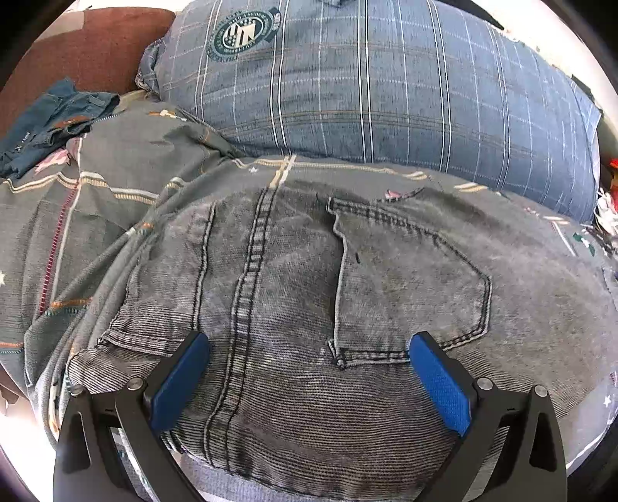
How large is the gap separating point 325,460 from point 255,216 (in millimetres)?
132

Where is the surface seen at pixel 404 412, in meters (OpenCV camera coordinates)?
(0.040, 0.062, 0.079)

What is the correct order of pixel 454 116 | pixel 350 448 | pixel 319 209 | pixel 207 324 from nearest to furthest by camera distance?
pixel 350 448 < pixel 207 324 < pixel 319 209 < pixel 454 116

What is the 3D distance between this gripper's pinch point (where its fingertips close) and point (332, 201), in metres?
0.08

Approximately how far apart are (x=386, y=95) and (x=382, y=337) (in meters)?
0.38

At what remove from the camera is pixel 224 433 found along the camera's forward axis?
7.2cm

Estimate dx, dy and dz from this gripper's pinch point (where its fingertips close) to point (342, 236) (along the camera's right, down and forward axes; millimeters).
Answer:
(21, -51, 5)

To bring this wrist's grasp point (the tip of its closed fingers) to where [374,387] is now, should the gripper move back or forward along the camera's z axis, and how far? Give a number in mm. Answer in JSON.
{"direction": "back", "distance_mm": 43}

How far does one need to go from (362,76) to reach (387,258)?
34.3 centimetres

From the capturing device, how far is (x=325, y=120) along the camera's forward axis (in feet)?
1.09

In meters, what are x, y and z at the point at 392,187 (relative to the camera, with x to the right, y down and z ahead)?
(0.103, -0.093, 0.267)

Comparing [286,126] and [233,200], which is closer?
[233,200]

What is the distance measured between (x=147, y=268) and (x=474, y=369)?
0.677 feet

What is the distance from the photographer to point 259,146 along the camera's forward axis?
365mm

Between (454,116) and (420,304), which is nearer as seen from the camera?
(420,304)

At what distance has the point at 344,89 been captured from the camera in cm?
30.4

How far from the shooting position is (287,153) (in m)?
0.37

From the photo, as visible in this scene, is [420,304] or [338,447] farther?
[420,304]

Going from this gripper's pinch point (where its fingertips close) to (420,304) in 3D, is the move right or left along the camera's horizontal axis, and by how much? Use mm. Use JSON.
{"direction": "right", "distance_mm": 62}

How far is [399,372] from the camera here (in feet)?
0.30

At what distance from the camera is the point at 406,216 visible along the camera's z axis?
16.3 cm

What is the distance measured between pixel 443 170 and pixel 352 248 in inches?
13.84

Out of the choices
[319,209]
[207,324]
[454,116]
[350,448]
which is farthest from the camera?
[454,116]

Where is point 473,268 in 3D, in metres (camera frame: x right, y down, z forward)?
(0.120, 0.004, 0.141)

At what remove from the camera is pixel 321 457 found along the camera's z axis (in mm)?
67

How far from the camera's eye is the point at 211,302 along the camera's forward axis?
111 millimetres

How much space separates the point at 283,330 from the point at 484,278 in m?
0.14
